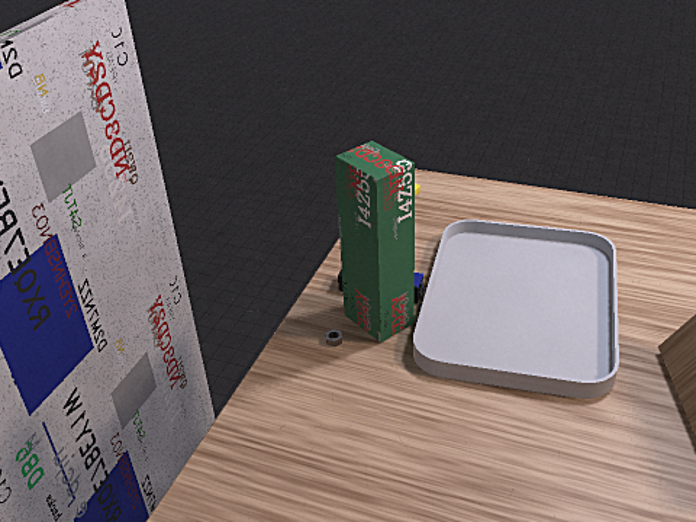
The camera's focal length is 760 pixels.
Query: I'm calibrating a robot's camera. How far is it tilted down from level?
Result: 36 degrees
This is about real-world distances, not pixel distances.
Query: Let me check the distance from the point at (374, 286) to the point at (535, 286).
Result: 16 centimeters
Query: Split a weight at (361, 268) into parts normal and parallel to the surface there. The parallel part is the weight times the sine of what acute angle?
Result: 90 degrees
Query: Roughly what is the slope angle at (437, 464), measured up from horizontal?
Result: 0 degrees
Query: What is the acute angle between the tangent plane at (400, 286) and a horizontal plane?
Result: 90 degrees
